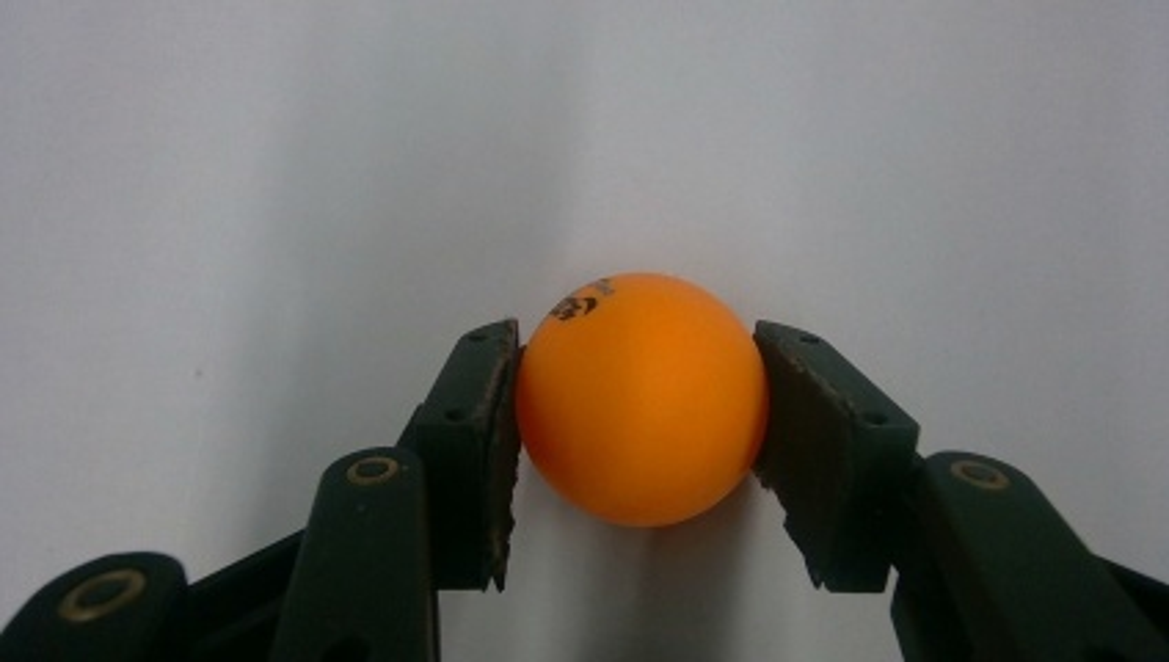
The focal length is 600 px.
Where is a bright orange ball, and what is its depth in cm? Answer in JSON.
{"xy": [643, 379], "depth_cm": 7.2}
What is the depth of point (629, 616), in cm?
11.6
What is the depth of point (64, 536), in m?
0.13
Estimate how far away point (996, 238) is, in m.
0.12
